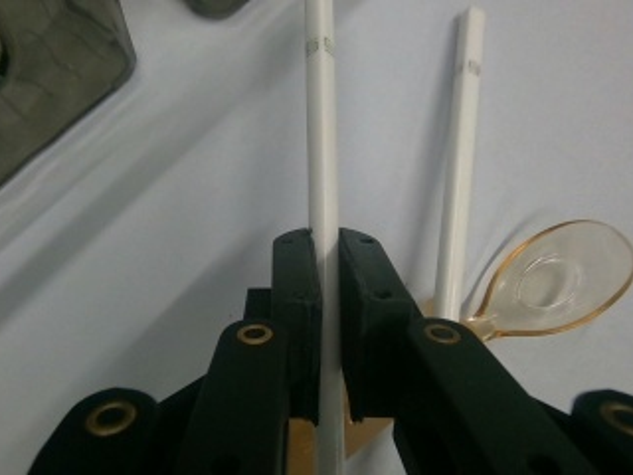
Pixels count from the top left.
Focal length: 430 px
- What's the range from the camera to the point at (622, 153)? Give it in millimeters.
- It's 163 mm away.
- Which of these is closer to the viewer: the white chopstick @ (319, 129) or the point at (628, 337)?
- That's the white chopstick @ (319, 129).
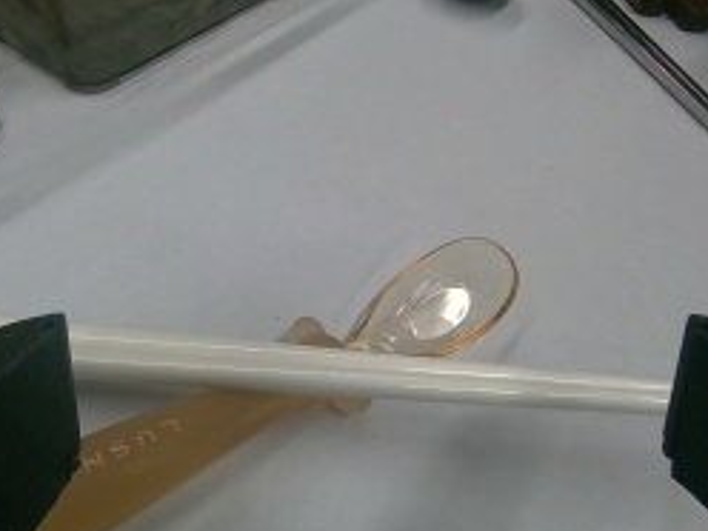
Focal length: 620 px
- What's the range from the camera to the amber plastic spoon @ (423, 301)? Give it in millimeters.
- It's 175 mm away.
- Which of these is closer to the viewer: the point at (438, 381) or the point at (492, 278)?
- That's the point at (438, 381).
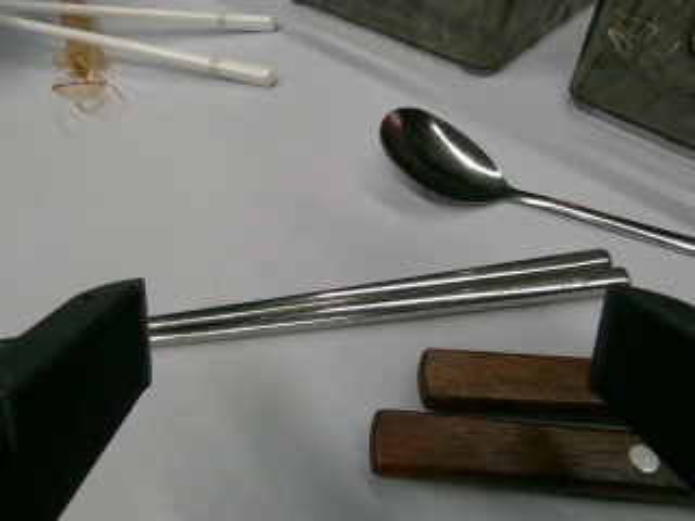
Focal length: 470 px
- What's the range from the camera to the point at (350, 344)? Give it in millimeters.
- It's 141 mm away.
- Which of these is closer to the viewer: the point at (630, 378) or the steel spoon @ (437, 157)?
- That's the point at (630, 378).
